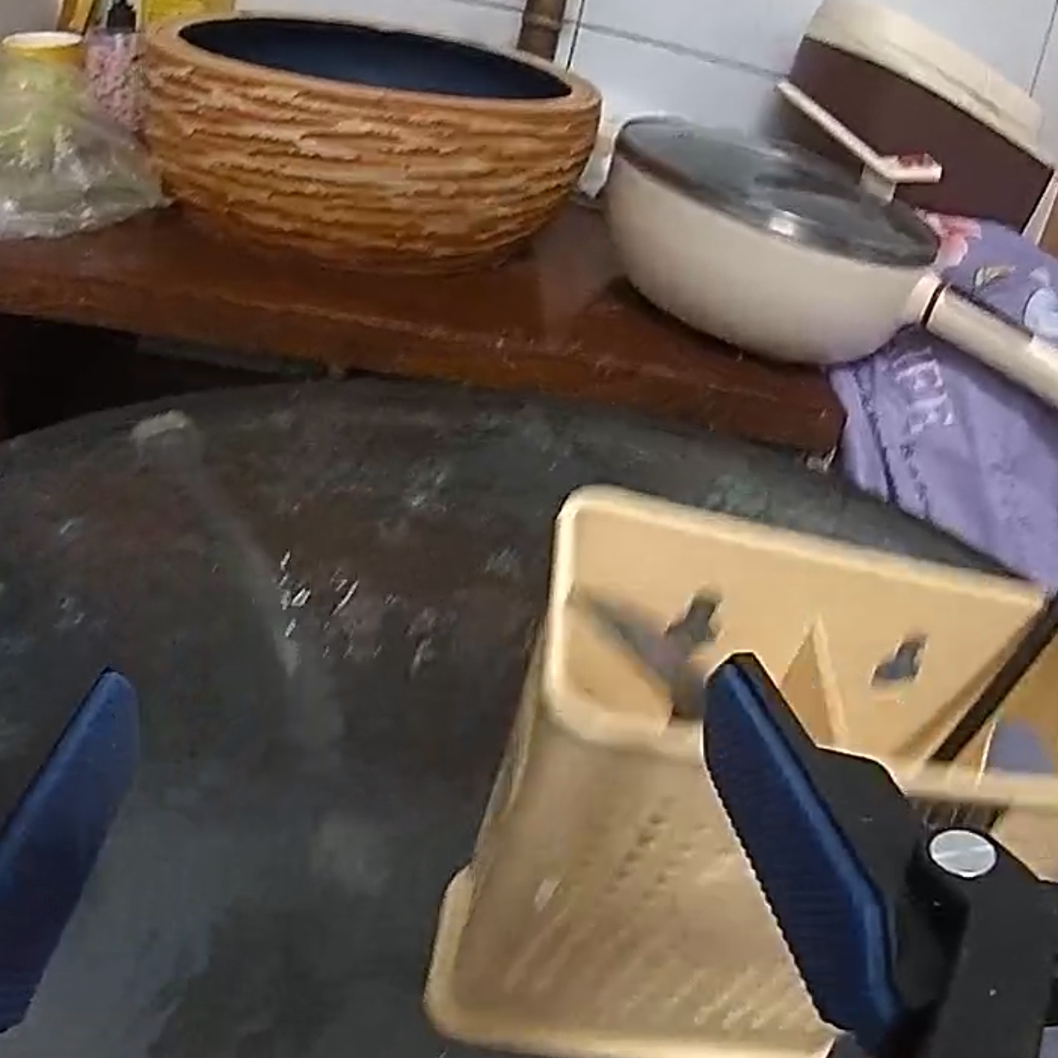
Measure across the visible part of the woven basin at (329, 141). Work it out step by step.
Actual size ~ 32.8 cm
Edges: (147, 118), (578, 172)
Size in pixels = sqrt((578 - 147)**2 + (172 - 118)**2) = 434 px
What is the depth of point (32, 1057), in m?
0.198
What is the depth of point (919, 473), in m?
0.644
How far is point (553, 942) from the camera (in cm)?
19.5
